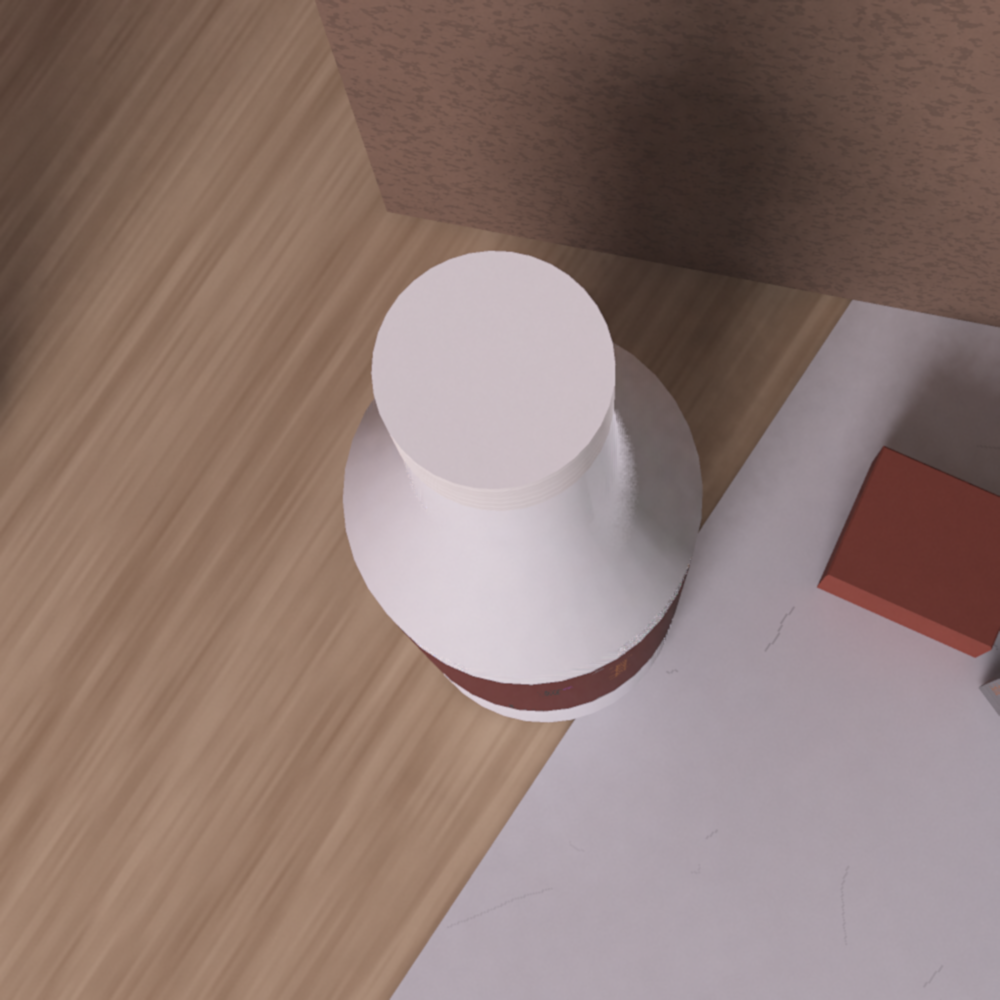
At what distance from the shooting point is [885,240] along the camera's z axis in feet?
1.46

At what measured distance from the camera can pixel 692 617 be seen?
19.03 inches

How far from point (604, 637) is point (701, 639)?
14.6 cm

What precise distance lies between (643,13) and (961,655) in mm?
191

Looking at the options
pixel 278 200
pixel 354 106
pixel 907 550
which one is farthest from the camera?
pixel 278 200

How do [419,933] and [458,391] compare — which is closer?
[458,391]

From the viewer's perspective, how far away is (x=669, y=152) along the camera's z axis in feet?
1.37

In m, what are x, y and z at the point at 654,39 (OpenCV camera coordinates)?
(0.027, -0.079, 0.362)

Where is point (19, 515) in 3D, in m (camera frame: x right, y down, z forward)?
(-0.113, 0.004, 0.496)

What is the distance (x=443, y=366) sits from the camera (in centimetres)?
25.9

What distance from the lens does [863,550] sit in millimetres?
462

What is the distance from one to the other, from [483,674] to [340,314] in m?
0.16

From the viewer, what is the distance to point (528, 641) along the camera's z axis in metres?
0.33

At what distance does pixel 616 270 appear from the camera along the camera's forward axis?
49.9 cm

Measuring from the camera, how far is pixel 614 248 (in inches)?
19.41

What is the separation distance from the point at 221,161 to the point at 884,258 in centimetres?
16.2

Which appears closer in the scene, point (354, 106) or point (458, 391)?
point (458, 391)
